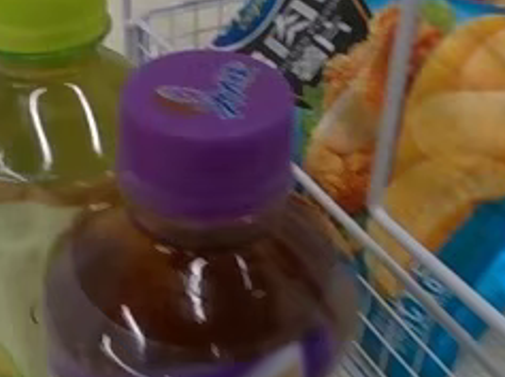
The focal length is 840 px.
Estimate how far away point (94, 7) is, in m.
0.184
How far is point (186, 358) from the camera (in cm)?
13.9
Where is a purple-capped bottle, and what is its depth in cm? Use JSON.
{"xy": [194, 337], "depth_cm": 14.0}
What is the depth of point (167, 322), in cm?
14.1
